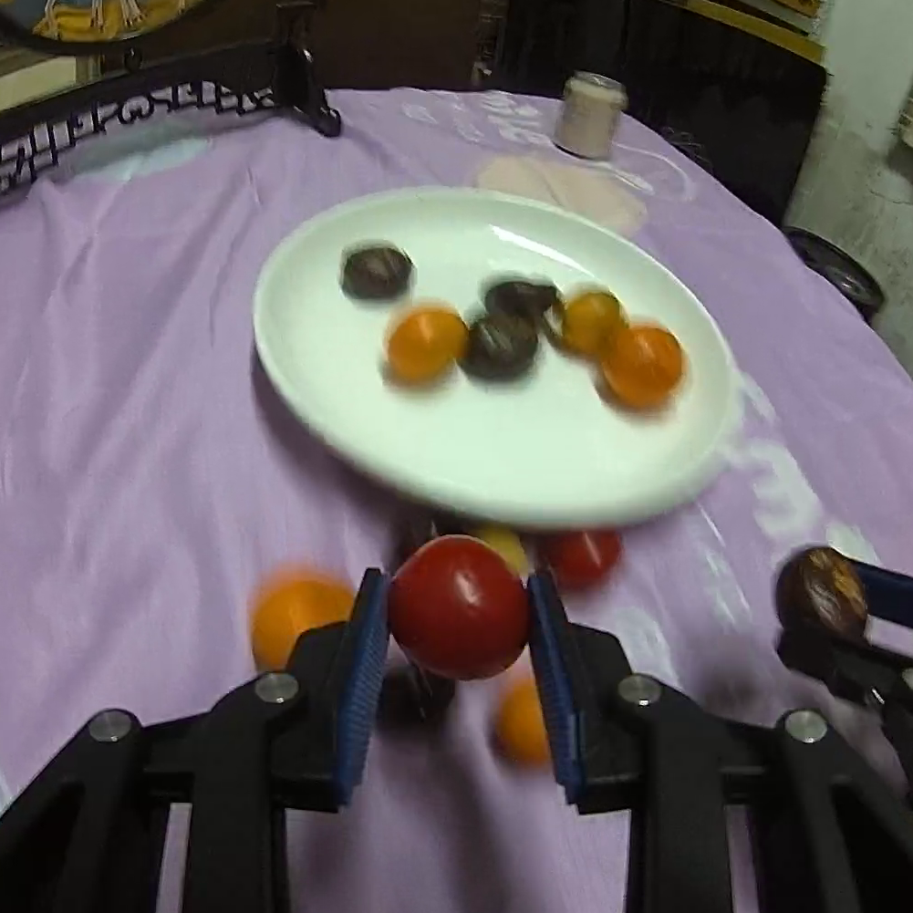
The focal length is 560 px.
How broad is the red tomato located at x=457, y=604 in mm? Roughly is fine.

Around 28 mm.

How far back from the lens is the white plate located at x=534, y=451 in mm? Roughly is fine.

Around 255 mm.

